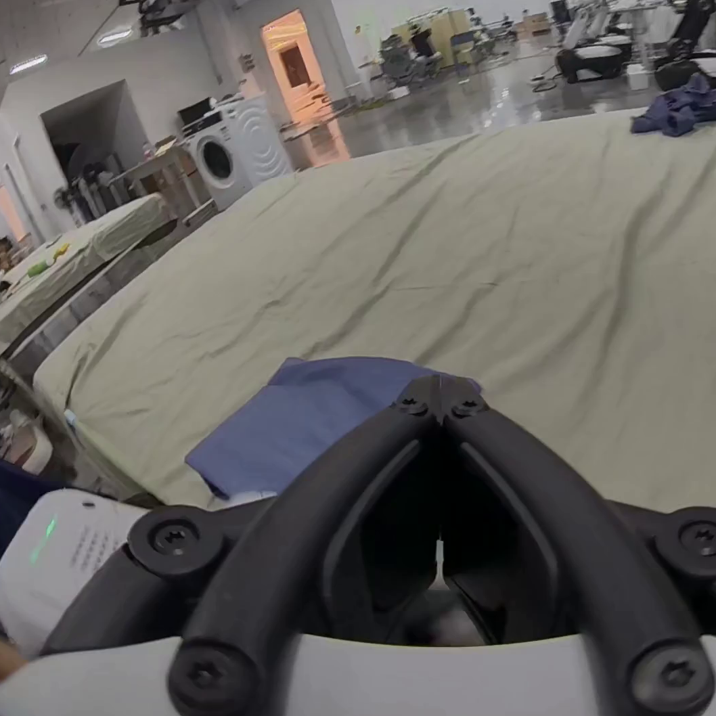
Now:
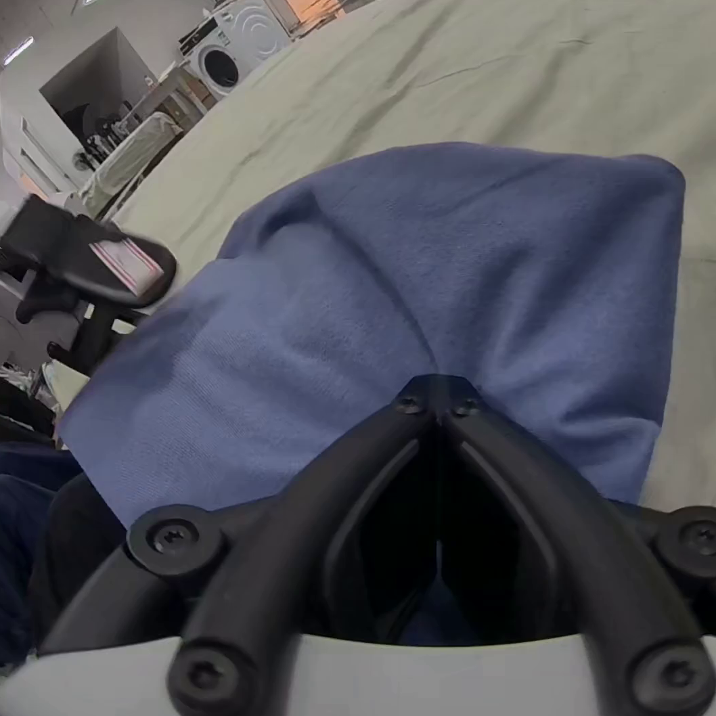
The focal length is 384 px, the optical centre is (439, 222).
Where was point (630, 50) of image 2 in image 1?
[516, 298]
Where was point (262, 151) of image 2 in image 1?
[280, 303]
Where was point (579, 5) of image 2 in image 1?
[504, 244]
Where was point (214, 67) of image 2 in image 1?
[210, 156]
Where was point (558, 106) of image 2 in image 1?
[465, 334]
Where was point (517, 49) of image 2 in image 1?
[456, 279]
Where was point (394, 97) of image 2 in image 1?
[377, 295]
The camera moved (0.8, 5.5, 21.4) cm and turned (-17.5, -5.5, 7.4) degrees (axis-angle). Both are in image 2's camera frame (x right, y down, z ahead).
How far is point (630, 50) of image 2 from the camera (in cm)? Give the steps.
In image 1: (516, 298)
Lens distortion: too large to triangulate
Depth ~ 22.0 cm
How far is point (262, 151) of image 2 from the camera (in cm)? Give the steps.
In image 1: (280, 303)
Lens distortion: too large to triangulate
Depth ~ 39.6 cm
